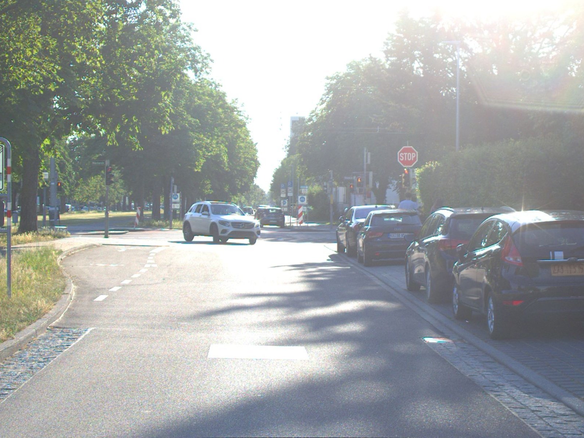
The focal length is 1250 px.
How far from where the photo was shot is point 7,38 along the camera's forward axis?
81.0 ft

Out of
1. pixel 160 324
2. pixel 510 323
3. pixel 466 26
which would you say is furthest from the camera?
pixel 466 26

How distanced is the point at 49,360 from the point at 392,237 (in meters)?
18.9

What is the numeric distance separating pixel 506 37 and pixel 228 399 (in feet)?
133

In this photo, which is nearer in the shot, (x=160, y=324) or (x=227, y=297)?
(x=160, y=324)

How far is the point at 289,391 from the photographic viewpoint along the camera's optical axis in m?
10.5

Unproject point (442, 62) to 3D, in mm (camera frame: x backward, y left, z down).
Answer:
(-48538, -5864, -6027)

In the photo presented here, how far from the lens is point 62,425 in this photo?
8.86 meters

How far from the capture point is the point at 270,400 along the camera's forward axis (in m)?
9.95

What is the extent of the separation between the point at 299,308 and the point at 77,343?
5.91 m

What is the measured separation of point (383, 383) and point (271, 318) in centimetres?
631

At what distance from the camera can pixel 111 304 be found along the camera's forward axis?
62.3ft

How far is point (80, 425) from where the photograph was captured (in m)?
8.81

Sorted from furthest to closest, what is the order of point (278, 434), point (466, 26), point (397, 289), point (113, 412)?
point (466, 26) → point (397, 289) → point (113, 412) → point (278, 434)

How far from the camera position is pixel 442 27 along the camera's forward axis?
158 ft

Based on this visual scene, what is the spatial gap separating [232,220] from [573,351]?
120 feet

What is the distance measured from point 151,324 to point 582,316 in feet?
18.2

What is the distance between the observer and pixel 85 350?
12.9 m

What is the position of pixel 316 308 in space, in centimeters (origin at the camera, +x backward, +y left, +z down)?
(-1915, -37, 136)

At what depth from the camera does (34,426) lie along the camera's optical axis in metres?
8.80

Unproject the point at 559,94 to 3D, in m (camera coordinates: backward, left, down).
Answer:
(-35.60, -7.62, -3.51)

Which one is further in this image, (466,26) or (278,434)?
(466,26)
